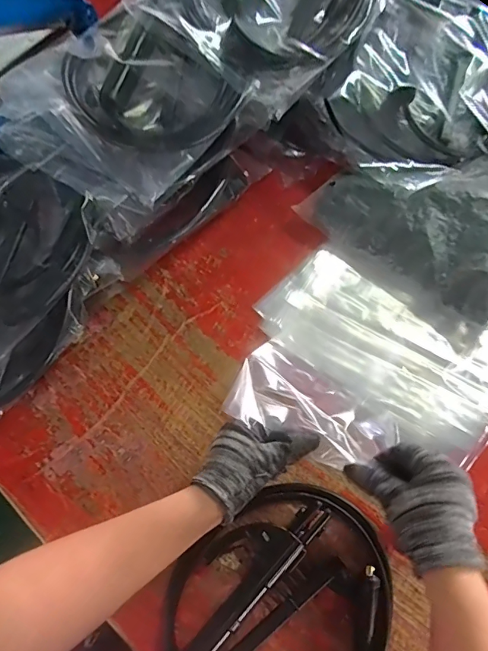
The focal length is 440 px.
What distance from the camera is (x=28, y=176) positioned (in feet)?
1.97

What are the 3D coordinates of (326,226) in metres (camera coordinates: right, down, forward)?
(0.106, -0.118, 0.593)

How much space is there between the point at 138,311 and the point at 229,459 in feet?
0.87

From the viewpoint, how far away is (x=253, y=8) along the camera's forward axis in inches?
23.64

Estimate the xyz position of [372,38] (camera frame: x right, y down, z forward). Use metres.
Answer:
(0.163, -0.347, 0.628)

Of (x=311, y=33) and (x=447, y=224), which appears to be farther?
(x=311, y=33)

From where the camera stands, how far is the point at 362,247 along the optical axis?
56.5 cm

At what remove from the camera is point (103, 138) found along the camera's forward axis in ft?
1.91

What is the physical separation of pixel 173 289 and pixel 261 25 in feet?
1.06

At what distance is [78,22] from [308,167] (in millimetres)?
363

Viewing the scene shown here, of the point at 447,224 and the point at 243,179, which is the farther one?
the point at 243,179

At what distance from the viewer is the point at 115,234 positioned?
56.3 centimetres

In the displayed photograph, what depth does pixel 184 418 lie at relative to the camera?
493 mm

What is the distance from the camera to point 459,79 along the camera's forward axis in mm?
612

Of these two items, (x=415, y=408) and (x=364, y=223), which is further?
(x=364, y=223)

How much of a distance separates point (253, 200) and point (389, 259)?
20.4cm

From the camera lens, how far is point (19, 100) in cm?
59.8

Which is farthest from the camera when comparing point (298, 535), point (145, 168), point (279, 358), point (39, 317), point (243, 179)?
point (243, 179)

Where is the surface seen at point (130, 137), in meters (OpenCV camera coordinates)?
(-0.129, -0.206, 0.564)

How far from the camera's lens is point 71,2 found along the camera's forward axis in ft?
2.32

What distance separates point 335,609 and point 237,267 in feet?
1.38

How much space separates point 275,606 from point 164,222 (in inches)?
18.46

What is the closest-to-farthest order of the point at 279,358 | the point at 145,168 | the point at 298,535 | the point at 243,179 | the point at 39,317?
the point at 298,535 < the point at 279,358 < the point at 39,317 < the point at 145,168 < the point at 243,179
